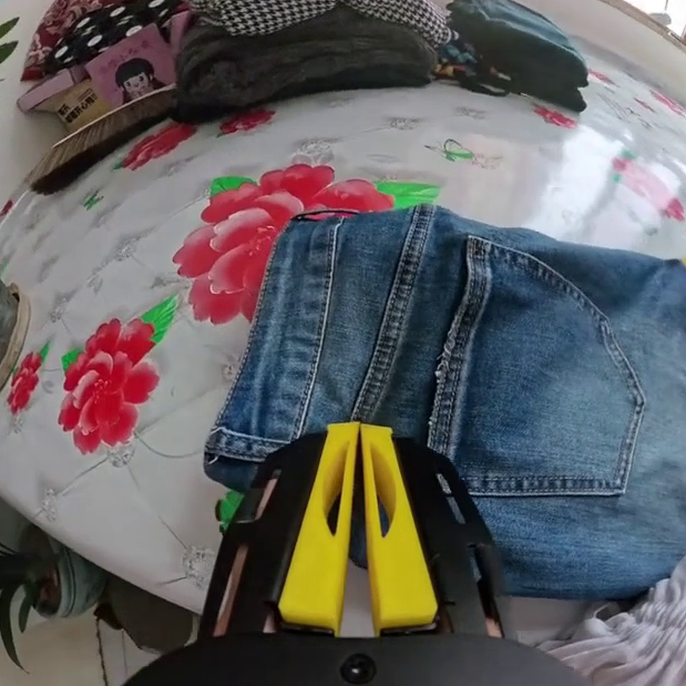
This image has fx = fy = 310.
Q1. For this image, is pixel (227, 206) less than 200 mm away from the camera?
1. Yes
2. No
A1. 2.

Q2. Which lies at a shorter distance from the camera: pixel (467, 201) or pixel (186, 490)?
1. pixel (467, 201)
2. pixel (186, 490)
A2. 2.

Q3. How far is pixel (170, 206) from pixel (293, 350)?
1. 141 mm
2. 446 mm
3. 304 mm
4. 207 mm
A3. 3.

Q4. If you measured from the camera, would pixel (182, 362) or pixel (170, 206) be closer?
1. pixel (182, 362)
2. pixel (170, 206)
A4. 1.

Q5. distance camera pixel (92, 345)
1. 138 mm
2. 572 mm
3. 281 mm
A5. 3.

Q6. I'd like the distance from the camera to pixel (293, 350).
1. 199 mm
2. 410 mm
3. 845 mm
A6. 1.

